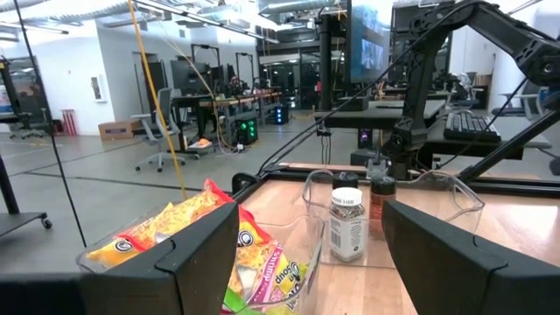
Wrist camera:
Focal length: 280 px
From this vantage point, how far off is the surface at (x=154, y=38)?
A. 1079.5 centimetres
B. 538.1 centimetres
B
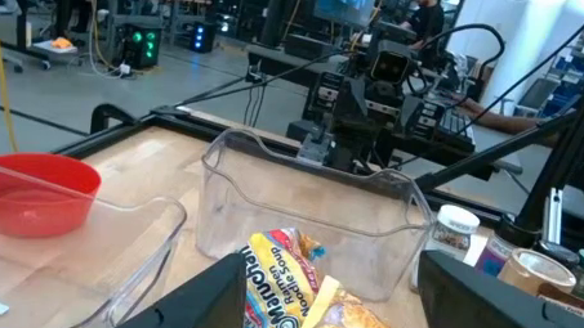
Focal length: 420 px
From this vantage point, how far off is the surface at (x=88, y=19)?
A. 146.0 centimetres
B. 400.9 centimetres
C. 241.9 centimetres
B
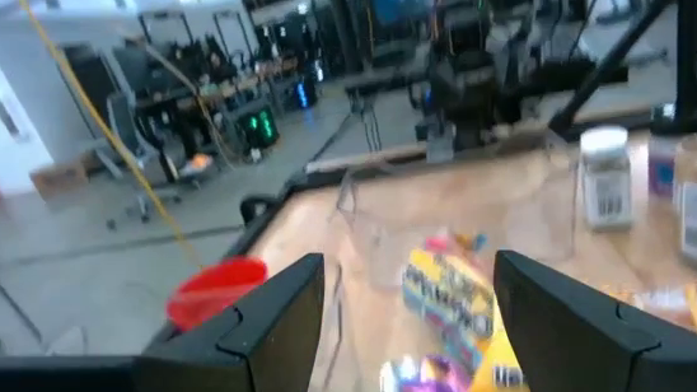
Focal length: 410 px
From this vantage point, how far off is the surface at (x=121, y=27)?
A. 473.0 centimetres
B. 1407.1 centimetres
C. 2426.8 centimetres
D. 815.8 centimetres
A
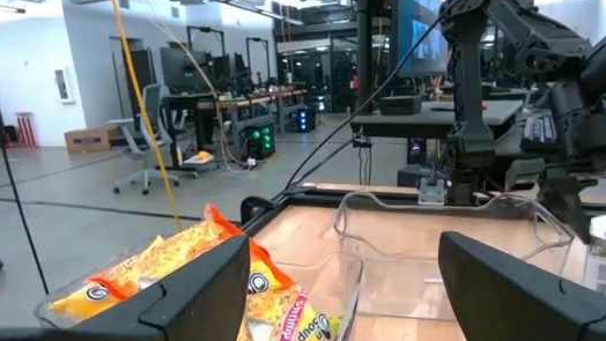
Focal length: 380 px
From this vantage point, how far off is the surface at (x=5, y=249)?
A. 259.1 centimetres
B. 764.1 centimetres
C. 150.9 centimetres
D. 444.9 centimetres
A
